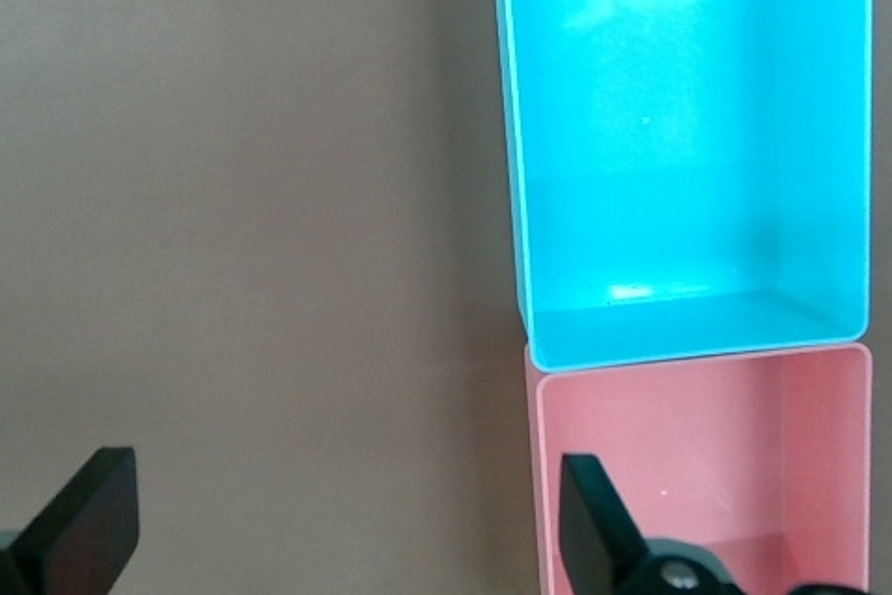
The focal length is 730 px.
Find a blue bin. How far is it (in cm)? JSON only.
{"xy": [685, 17], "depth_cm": 56.7}
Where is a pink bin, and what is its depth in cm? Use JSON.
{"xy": [736, 456], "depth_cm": 62.0}
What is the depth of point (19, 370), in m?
0.603
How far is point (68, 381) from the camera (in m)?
0.605
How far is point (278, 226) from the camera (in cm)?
58.8
